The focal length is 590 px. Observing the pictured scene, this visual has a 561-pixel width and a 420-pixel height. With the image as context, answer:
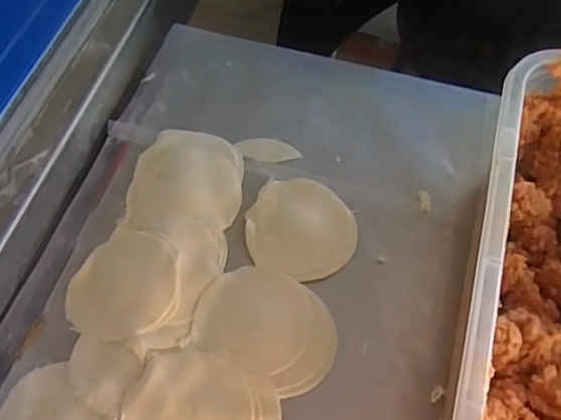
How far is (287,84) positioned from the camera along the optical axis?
1.925ft

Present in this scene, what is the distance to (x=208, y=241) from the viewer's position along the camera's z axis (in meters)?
0.476

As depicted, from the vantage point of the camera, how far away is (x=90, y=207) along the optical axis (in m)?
0.506

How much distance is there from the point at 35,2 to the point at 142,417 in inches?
16.60

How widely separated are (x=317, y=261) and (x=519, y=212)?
0.156 meters

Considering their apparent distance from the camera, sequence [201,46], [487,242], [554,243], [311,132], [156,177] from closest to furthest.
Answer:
[487,242] → [554,243] → [156,177] → [311,132] → [201,46]

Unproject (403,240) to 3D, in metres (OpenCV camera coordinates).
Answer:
(0.103, 0.026, 0.493)

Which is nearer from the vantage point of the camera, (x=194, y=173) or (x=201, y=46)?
(x=194, y=173)

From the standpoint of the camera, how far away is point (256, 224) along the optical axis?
0.490 metres

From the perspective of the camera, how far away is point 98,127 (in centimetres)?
54.5

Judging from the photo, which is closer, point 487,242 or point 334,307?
point 487,242

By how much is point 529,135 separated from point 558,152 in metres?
0.026

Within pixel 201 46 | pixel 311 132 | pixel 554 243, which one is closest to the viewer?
pixel 554 243

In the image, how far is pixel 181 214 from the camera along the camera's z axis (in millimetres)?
484

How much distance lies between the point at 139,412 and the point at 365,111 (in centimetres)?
33.7

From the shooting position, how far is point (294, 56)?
60.7 centimetres

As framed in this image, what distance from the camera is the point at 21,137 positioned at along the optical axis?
1.618 feet

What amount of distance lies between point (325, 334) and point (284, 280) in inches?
2.09

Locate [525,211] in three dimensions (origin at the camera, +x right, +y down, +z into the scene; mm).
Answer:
(178, 1, 430)

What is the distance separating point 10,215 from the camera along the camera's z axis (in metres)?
0.451

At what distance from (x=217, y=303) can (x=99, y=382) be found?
100mm

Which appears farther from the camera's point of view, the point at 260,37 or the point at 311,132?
the point at 260,37

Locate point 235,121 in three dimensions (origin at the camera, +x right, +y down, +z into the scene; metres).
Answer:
(-0.043, -0.085, 0.562)
